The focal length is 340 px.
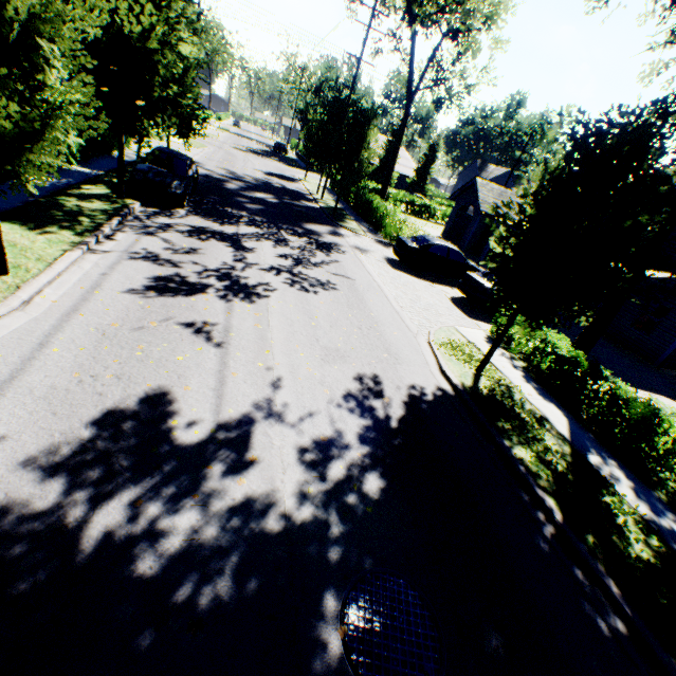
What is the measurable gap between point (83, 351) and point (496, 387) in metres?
8.78

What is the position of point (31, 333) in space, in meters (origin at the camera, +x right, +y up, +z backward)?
(-4.89, 0.07, -5.38)

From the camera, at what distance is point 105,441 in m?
4.25

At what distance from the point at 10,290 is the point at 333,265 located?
9.59 metres

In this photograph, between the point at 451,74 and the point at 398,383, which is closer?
the point at 398,383

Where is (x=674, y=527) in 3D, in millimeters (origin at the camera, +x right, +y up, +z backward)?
(6126, -3446, -6177)

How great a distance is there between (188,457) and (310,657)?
255 cm

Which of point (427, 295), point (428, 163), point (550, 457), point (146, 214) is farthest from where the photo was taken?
point (428, 163)

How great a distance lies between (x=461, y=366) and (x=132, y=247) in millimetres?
9510

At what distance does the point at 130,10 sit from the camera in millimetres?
9575

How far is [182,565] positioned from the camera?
340cm

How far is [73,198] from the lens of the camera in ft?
34.8

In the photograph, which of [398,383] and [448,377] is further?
[448,377]

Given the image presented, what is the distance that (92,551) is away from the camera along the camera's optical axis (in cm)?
326

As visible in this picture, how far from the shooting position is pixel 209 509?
13.0ft

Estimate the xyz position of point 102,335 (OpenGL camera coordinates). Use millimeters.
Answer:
(-4089, 40, -5855)

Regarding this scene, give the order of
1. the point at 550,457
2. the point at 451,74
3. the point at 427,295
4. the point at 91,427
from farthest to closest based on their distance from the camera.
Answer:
the point at 451,74 → the point at 427,295 → the point at 550,457 → the point at 91,427

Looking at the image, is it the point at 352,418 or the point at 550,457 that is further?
the point at 550,457

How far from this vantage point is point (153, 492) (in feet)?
12.8

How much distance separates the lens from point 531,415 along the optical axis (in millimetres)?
8023

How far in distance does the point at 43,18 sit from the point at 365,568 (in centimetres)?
839

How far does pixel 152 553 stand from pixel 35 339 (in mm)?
4087

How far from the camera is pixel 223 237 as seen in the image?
1220cm
